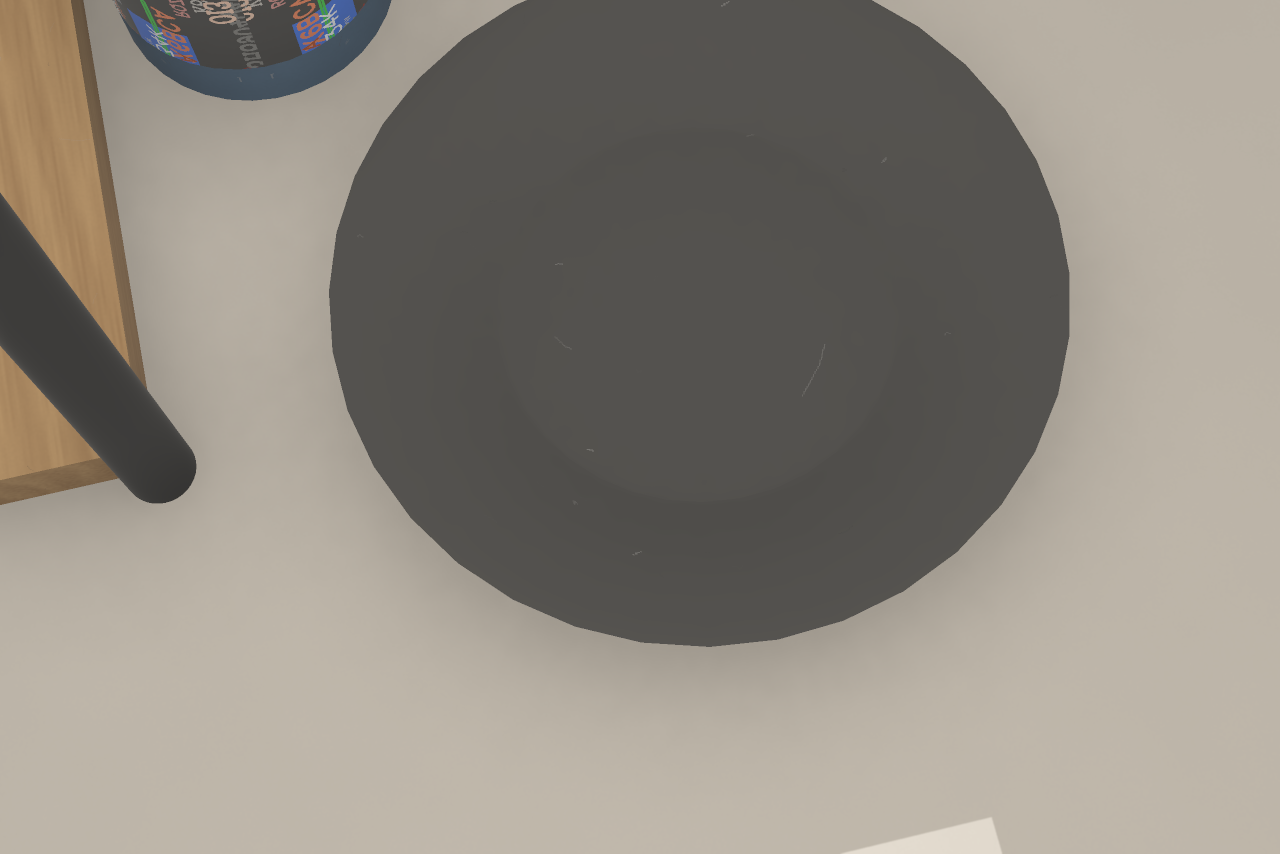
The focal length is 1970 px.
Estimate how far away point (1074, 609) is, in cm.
41.9
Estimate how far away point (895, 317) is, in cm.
43.6
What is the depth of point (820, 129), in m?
0.448
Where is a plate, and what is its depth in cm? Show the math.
Pixel: (699, 310)
Opposite edges: (331, 323), (1069, 323)
Size in the image = 1069 - 331 = 738 px
Actual size ~ 15.7 cm
Depth = focal length * actual size / size in the image = 1970 * 15.7 / 738 = 41.9 cm
